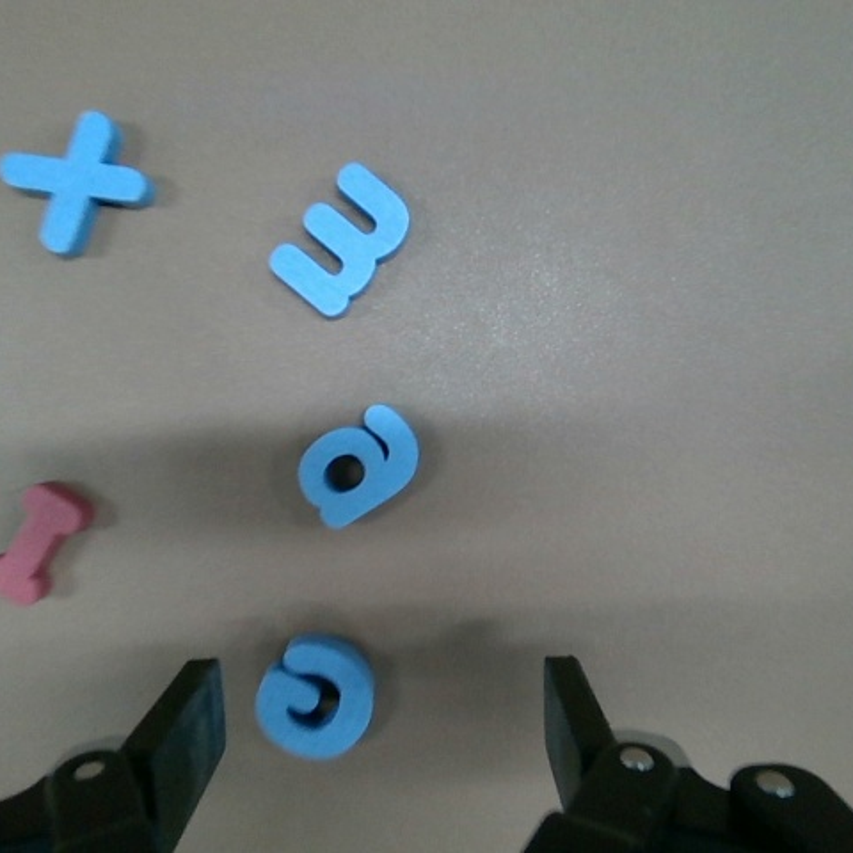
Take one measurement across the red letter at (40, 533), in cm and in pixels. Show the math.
True size ≈ 3.4 cm
Opposite edges: (2, 595), (70, 487)
Size in the image = √((70 - 2)² + (595 - 487)²) = 128 px
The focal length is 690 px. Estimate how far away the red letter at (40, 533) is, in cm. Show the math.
Distance = focal length × true size / size in the image = 690 × 3.4 / 128 = 18.3 cm
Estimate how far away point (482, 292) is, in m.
0.189
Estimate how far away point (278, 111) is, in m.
0.185
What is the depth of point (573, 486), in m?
0.193
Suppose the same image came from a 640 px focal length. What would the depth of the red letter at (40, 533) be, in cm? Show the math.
Distance = focal length × true size / size in the image = 640 × 3.4 / 128 = 17.0 cm
